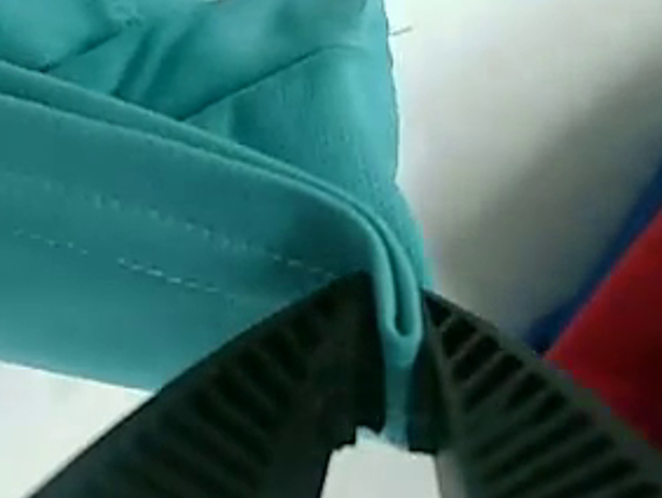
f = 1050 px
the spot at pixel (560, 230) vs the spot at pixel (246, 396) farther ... the spot at pixel (560, 230)
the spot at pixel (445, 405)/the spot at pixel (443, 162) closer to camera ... the spot at pixel (445, 405)
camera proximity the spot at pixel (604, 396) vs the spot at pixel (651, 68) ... the spot at pixel (604, 396)
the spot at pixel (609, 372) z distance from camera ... 19 centimetres
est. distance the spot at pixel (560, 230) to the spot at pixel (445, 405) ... 14 centimetres
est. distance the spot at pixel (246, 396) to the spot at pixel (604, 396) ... 10 centimetres
